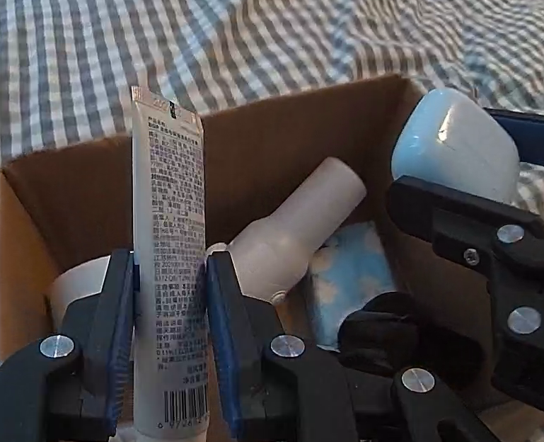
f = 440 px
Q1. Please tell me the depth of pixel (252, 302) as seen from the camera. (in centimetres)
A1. 10.6 centimeters

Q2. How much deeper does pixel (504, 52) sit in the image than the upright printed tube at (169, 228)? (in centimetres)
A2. 29.5 centimeters

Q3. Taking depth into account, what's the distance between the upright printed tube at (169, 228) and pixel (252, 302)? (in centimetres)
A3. 3.2 centimeters

